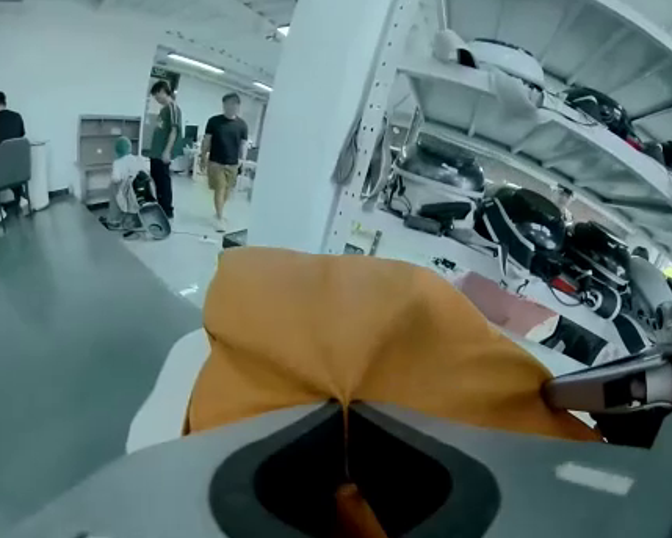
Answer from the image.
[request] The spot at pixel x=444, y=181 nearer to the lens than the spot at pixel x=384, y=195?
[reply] Yes.
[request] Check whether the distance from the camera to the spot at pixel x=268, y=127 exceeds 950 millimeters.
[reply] No.
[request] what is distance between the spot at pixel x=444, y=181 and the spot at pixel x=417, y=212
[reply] ~123 millimeters.
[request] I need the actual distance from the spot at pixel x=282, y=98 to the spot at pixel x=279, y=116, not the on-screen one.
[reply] ~51 millimeters.
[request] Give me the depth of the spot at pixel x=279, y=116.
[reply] ~570 millimeters.
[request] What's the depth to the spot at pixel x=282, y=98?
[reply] ~549 millimeters.
